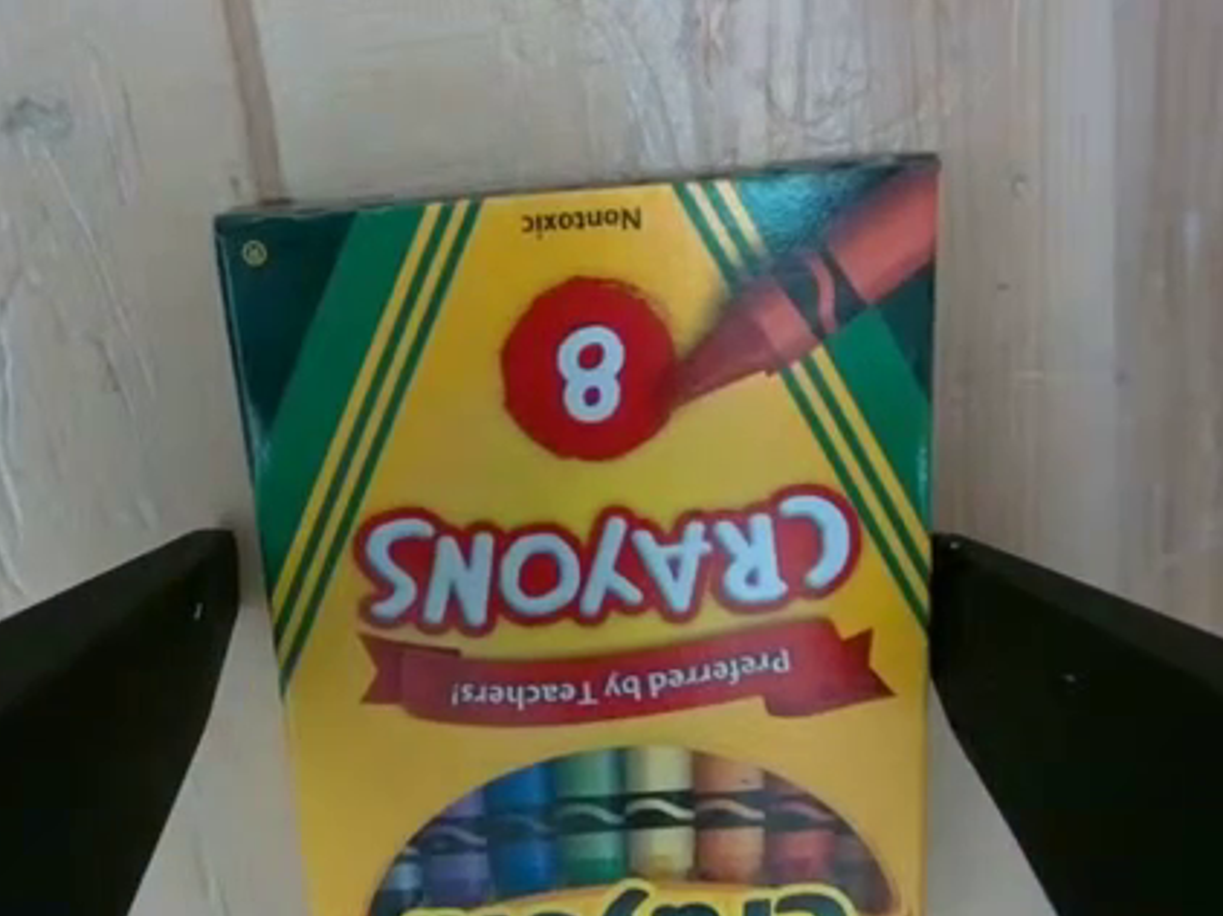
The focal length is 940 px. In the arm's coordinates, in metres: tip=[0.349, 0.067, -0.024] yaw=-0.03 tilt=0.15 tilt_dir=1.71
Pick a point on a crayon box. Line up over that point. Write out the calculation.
Crayon box: at (586, 384)
Spot straight below the gripper: (581, 567)
Error right in the image ≈ -0.002 m
Error up in the image ≈ 0.025 m
Image right, in the arm's axes = (cos(yaw), sin(yaw)) = (cos(-0.03), sin(-0.03)) = (1.000, -0.030)
Image up, in the arm's axes = (-sin(yaw), cos(yaw)) = (0.030, 1.000)
Move = error right × image right + error up × image up = -0.002 × (1.000, -0.030) + 0.025 × (0.030, 1.000) = (-0.001, 0.025) m
Target = tip + move = (0.349, 0.067) + (-0.001, 0.025) = (0.348, 0.092) m
Distance to move = √((-0.001)² + 0.025²) = 0.025 m
Already lined up (within 0.02 m)? 0.025 ≥ 0.02, so no
